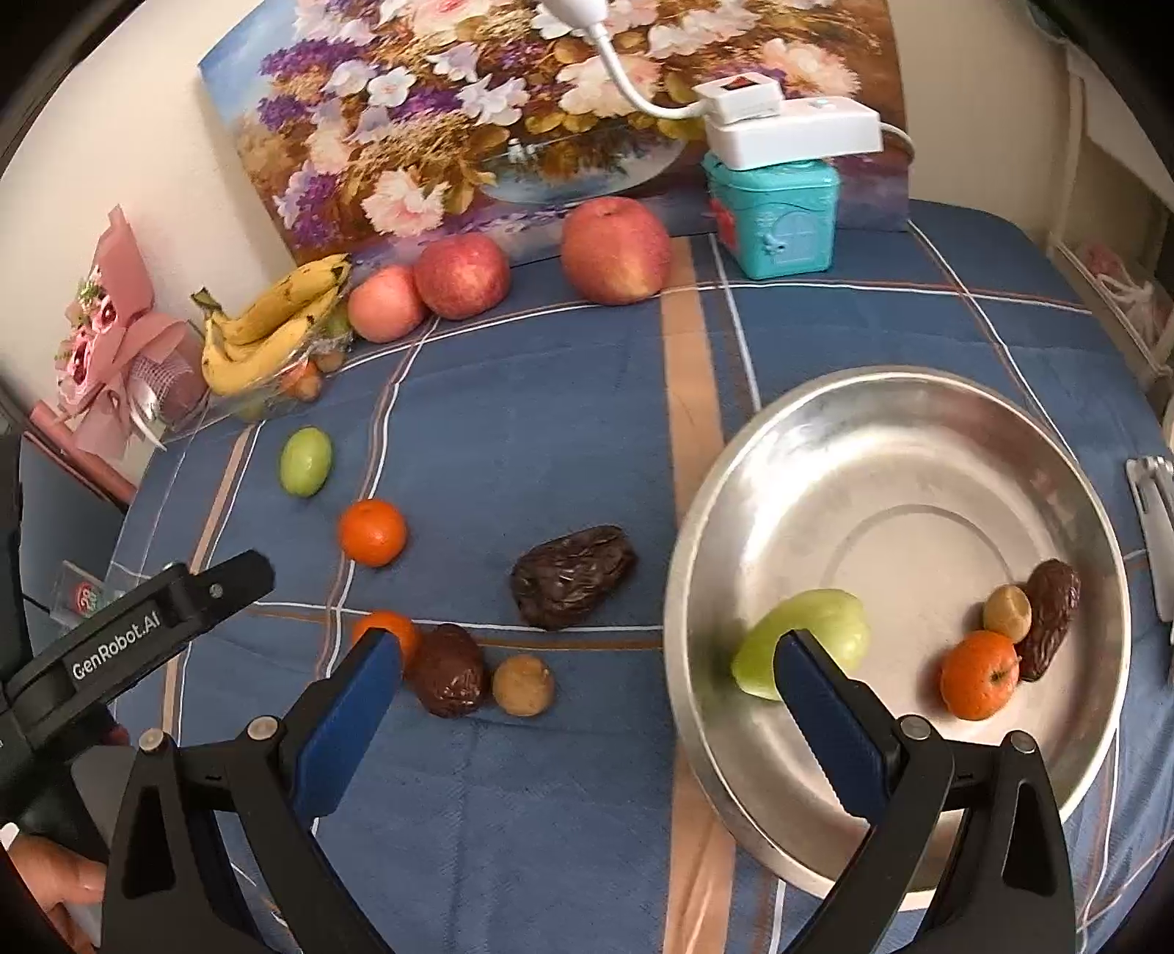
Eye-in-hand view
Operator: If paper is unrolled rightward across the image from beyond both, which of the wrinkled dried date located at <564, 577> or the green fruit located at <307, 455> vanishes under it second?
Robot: the wrinkled dried date
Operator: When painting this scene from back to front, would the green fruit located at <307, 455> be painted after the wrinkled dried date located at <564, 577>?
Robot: no
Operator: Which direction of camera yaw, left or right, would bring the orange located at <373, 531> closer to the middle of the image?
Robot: left
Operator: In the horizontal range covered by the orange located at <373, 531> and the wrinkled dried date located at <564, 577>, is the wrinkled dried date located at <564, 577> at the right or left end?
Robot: right
